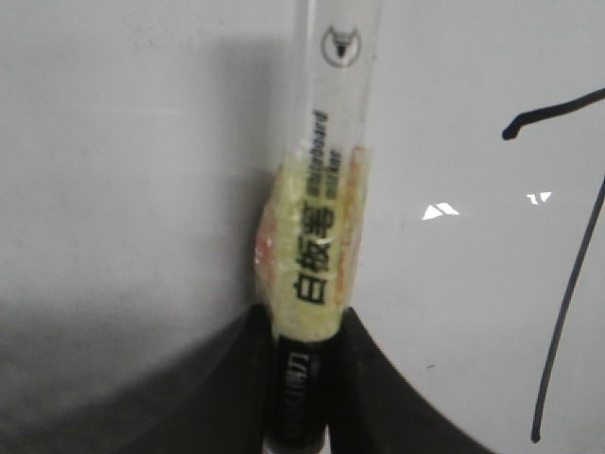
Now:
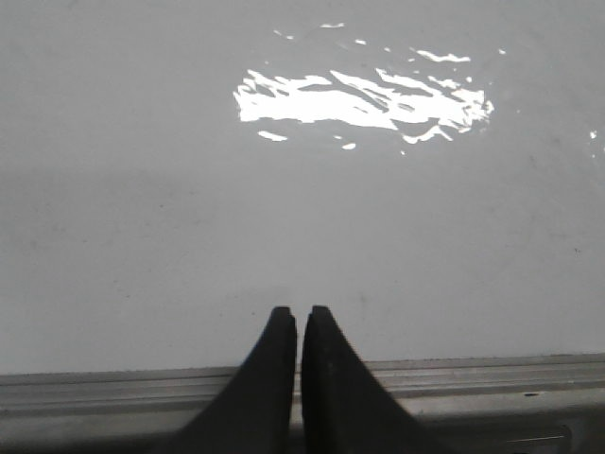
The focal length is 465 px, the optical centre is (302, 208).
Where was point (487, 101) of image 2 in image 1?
out of view
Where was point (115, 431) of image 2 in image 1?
out of view
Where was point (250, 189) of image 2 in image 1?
out of view
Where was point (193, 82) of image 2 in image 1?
out of view
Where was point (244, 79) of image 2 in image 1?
out of view
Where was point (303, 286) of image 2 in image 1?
out of view
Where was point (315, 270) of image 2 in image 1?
out of view
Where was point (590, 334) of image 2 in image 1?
out of view
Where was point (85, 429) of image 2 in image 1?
out of view
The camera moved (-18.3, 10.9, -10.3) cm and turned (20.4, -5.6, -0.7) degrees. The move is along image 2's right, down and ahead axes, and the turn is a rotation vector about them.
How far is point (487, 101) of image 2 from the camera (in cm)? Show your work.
In image 1: out of view, so can't triangulate
Estimated depth ~ 19.0 cm
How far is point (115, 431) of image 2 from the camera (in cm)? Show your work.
In image 1: out of view, so can't triangulate
Estimated depth ~ 13.5 cm
